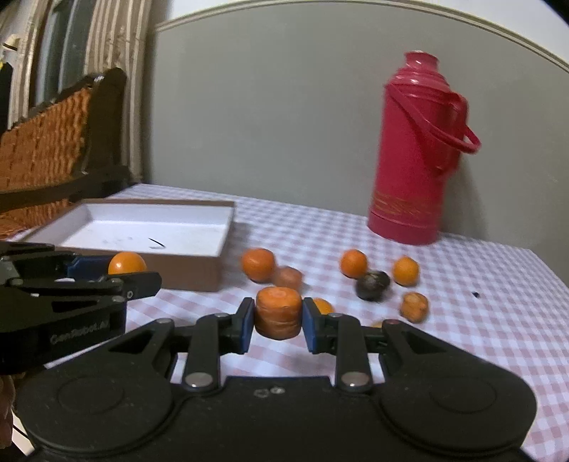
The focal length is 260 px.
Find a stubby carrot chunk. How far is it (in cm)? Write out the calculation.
Pixel: (278, 312)
Endpoints: (278, 340), (279, 287)
Size in the image = sqrt((279 - 278)^2 + (340 - 287)^2) = 53 px
Real size: about 2.8 cm
Depth = focal length * real size / size in the image = 260 * 2.8 / 53 = 13.7 cm
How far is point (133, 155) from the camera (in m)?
0.72
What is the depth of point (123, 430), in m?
0.03
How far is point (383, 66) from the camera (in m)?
0.46
